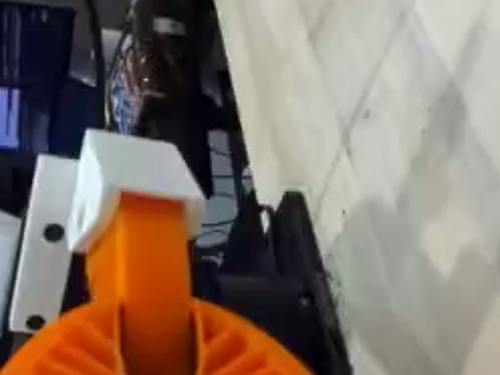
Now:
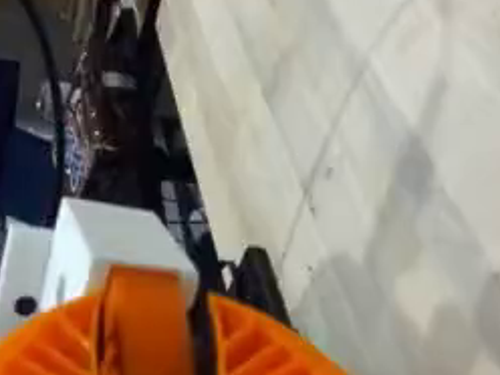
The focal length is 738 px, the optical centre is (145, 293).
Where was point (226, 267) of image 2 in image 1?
[264, 211]
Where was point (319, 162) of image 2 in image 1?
[359, 106]
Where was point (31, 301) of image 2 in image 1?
[58, 228]
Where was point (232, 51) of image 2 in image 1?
out of view
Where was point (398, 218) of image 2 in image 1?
[429, 160]
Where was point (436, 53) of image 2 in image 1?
out of view
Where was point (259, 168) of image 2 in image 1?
[301, 113]
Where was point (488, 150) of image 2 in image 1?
out of view
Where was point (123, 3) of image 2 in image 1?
out of view
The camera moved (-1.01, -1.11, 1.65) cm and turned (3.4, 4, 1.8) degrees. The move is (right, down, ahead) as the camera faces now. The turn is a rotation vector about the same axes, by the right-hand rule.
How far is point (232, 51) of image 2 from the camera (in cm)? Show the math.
In image 1: out of view, so can't triangulate
Depth by eye ≈ 58.0 cm
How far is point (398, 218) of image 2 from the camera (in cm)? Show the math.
In image 1: (429, 160)
Lens distortion: small
Corrected for the turn = (429, 160) rotated by (-3.4, -4, -1.8) degrees = (366, 200)
Disparity in x = 366 - 398 = -32 px
Pixels from centre = 366 - 145 = 221 px
Depth = (focal length × move right - pixels from centre × move ahead) / disparity = (738 × (-1.01) - 221 × 1.65) / (-32) = (-745.38 - 364.65) / (-32) = -1110.03 / (-32) = 34.7 cm
